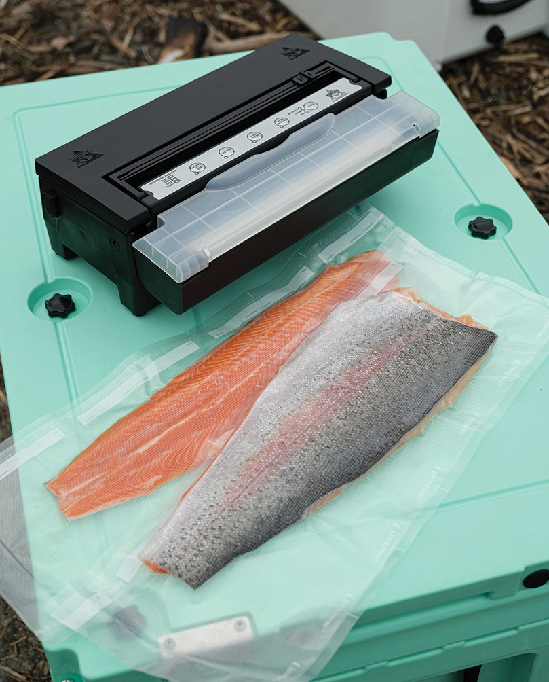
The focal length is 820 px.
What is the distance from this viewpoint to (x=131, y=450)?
2.83 feet

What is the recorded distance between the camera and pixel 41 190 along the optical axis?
1.00m

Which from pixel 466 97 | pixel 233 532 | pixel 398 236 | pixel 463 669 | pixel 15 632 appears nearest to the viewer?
pixel 233 532

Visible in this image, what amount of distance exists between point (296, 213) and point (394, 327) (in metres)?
0.18

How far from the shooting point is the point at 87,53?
2.39 m

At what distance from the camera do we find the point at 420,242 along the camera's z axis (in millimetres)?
1090

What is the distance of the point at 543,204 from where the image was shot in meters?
1.93

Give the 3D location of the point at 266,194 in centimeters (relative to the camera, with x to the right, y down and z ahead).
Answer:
(-1, -17, 97)

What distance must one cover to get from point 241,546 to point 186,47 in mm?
1845

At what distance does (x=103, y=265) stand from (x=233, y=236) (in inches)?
7.2

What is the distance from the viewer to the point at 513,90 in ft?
7.23

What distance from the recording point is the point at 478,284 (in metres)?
1.02

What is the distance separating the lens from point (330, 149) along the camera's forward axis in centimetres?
103

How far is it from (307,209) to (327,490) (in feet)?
1.15

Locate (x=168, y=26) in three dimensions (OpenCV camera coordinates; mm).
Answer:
(-307, -911, 2370)

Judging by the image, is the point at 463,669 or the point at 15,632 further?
the point at 15,632

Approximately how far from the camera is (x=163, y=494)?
831 millimetres

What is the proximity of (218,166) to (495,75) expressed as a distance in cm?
150

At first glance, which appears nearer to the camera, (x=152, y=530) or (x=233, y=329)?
(x=152, y=530)

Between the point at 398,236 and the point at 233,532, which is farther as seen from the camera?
the point at 398,236

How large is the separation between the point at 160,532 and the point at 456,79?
180 cm

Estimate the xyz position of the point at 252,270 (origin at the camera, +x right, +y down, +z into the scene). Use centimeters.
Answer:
(-3, -9, 106)

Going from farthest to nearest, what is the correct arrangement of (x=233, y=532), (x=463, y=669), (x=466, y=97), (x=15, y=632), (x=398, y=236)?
(x=466, y=97)
(x=15, y=632)
(x=398, y=236)
(x=463, y=669)
(x=233, y=532)
